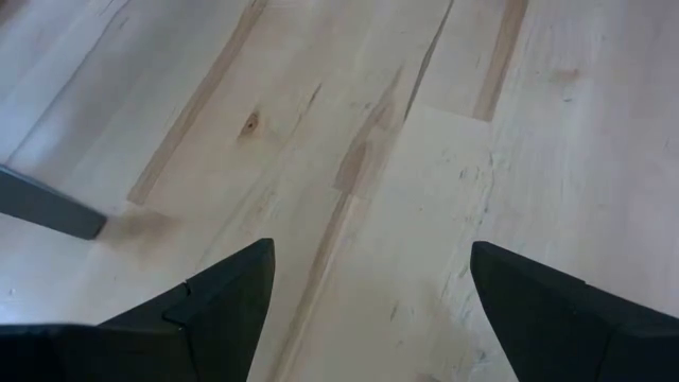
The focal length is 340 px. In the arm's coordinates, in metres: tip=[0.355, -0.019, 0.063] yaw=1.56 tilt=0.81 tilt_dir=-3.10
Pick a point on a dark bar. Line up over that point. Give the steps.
Dark bar: pixel (32, 202)
Where the gripper would land: (372, 286)
Error right in the picture ≈ -0.146 m
Error up in the picture ≈ 0.031 m
Picture right, in the arm's axes = (cos(yaw), sin(yaw)) = (cos(1.56), sin(1.56)) = (0.011, 1.000)
Picture up, in the arm's axes = (-sin(yaw), cos(yaw)) = (-1.000, 0.011)
Move = error right × picture right + error up × picture up = -0.146 × (0.011, 1.000) + 0.031 × (-1.000, 0.011) = (-0.033, -0.146) m
New position = tip + move = (0.355, -0.019) + (-0.033, -0.146) = (0.322, -0.165) m
Length of the move = √((-0.033)² + (-0.146)²) = 0.150 m
Lined up before the move (within 0.02 m)? 0.150 ≥ 0.02, so no
